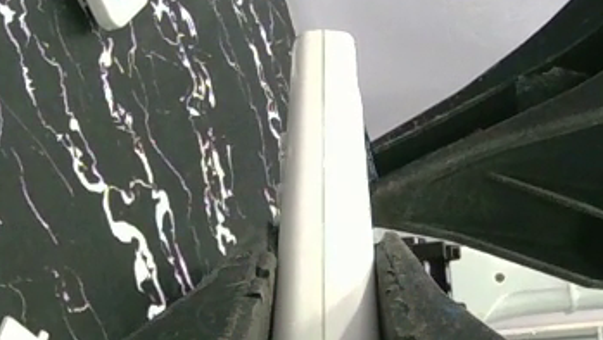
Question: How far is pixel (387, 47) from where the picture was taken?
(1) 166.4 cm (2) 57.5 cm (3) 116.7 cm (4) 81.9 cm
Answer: (4) 81.9 cm

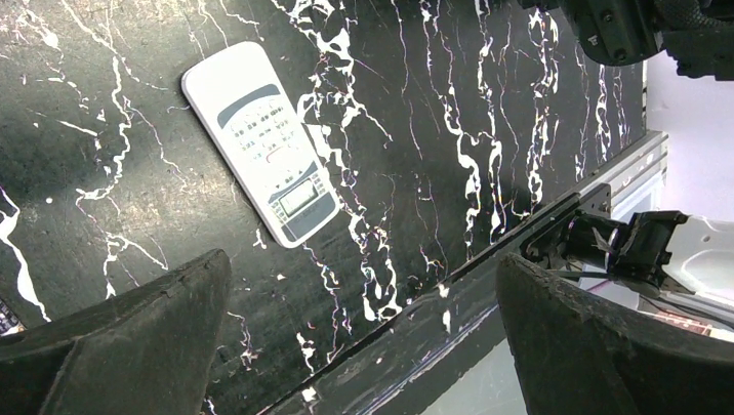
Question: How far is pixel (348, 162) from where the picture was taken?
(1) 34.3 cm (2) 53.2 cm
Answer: (1) 34.3 cm

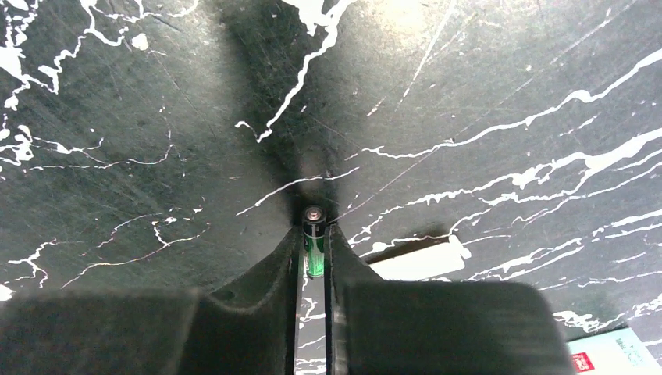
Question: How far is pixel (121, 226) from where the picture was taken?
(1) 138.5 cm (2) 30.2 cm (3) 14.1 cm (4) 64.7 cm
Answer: (3) 14.1 cm

